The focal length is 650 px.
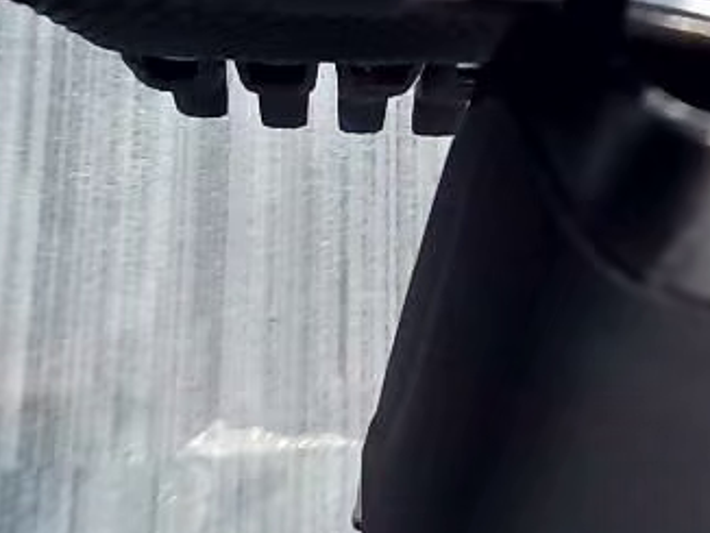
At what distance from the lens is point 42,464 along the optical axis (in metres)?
0.500

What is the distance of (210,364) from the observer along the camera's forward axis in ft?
1.802

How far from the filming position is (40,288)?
50.2cm

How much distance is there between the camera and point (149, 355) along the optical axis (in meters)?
0.530

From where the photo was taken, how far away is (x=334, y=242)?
596 mm

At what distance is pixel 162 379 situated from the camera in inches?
21.02

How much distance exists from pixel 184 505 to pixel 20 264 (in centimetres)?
23.1

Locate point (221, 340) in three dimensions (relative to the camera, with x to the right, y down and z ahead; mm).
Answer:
(-114, 62, 554)

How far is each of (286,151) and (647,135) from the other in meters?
0.553

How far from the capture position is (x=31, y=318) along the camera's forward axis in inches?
19.65

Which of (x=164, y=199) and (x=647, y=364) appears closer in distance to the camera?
(x=647, y=364)

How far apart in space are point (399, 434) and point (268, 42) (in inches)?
1.56

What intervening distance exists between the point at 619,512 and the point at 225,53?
54mm

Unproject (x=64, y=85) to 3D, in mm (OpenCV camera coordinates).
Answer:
(-236, -147, 509)

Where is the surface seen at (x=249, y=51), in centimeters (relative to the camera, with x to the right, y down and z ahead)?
(-1.1, -2.2, 6.3)

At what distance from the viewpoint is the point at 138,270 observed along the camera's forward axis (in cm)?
52.8

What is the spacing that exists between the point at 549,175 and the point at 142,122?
1.756 ft

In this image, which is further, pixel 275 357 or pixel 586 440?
pixel 275 357

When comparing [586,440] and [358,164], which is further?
[358,164]

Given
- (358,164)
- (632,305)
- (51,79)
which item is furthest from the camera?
(358,164)

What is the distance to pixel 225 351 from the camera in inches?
21.85

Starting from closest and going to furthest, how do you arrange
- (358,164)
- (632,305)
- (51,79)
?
1. (632,305)
2. (51,79)
3. (358,164)

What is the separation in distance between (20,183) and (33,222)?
3.2 centimetres
